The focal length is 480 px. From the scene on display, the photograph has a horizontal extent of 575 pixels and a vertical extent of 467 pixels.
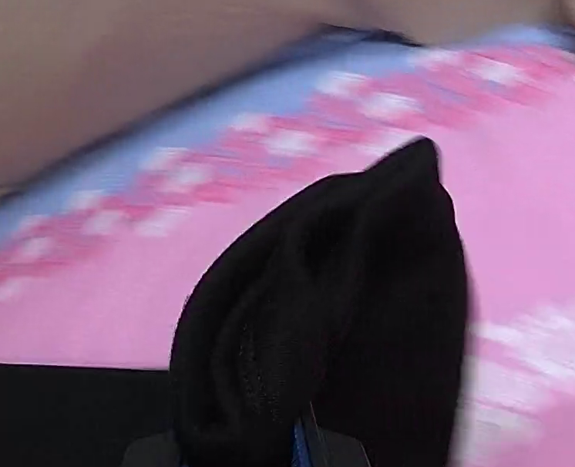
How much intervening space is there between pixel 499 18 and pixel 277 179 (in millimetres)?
292

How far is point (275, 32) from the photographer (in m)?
0.46

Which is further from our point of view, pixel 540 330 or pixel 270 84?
pixel 270 84

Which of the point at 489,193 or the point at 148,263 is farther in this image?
the point at 148,263

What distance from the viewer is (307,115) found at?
0.43m

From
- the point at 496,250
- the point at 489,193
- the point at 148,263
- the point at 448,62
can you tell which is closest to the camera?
the point at 496,250

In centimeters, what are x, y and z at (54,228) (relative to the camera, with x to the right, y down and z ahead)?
(-24.9, -0.9, 46.6)

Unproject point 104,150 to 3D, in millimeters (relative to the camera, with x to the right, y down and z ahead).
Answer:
(-222, -105, 545)

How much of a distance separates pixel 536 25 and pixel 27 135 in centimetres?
56.8

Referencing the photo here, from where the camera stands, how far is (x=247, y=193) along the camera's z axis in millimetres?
375

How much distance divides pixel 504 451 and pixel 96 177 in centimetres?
48.2

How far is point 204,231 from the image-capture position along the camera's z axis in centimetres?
35.8

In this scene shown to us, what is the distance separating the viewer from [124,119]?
51.1cm

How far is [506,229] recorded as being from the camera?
0.856 ft

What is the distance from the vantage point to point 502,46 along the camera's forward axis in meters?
0.40

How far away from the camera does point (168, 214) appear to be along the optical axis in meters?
0.40

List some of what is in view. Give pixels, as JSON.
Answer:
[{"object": "pants", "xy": [320, 304]}]

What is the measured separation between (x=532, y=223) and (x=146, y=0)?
0.36 metres
